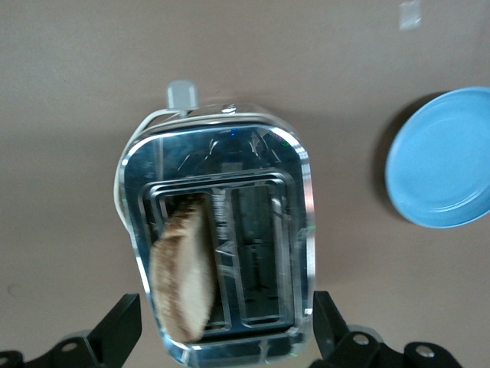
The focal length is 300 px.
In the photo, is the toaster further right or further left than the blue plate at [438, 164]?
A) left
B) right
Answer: A) left
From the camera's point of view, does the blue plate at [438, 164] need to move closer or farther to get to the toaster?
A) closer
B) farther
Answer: A) closer
